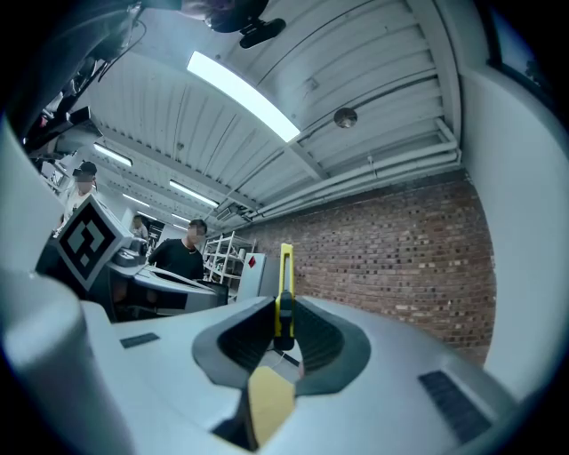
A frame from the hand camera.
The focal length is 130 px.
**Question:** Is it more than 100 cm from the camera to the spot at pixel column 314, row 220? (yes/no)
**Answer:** yes

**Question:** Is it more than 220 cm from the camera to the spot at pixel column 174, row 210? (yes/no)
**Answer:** yes

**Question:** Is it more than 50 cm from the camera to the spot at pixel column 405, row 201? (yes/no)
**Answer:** yes

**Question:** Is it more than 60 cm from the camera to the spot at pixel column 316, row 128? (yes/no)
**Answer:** yes

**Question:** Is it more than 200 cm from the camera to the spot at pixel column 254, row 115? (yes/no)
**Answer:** no

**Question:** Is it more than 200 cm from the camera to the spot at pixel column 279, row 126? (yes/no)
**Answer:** no

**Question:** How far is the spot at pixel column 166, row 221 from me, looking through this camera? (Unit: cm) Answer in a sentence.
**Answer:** The range from the camera to the spot at pixel column 166, row 221 is 414 cm.

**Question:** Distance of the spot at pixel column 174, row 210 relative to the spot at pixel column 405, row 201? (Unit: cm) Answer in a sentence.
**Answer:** From the spot at pixel column 405, row 201 to the spot at pixel column 174, row 210 it is 630 cm.

